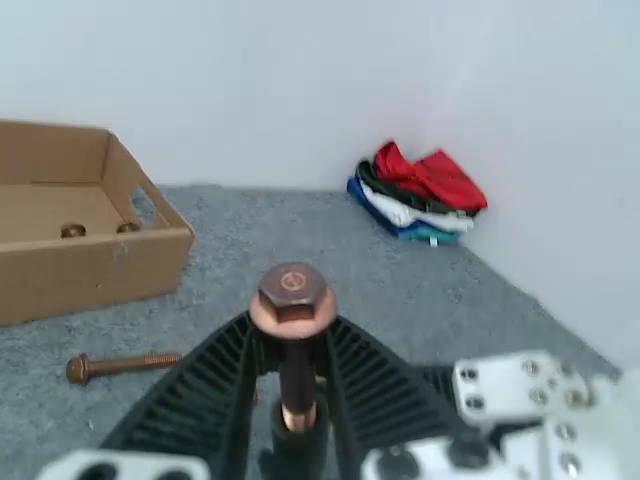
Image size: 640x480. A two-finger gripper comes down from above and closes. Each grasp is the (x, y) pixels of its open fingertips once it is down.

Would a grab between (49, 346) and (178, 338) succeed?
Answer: No

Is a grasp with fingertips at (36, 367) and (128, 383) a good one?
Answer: No

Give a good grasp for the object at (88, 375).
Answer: [[120, 350], [127, 386]]

